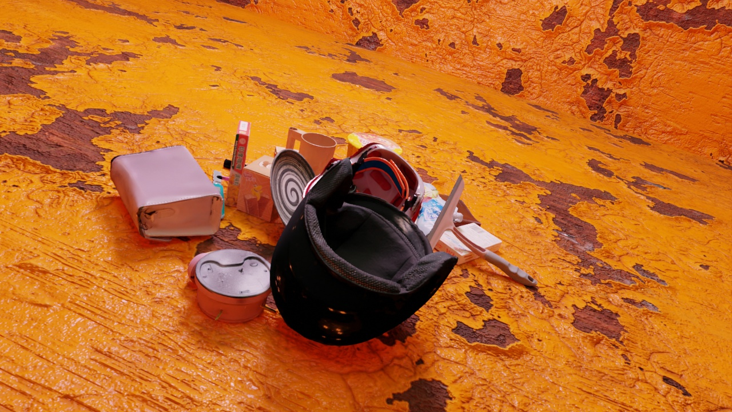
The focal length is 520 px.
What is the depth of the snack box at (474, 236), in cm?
114.0
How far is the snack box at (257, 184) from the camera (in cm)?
105.8
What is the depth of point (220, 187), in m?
1.07
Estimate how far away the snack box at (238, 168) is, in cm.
105.0
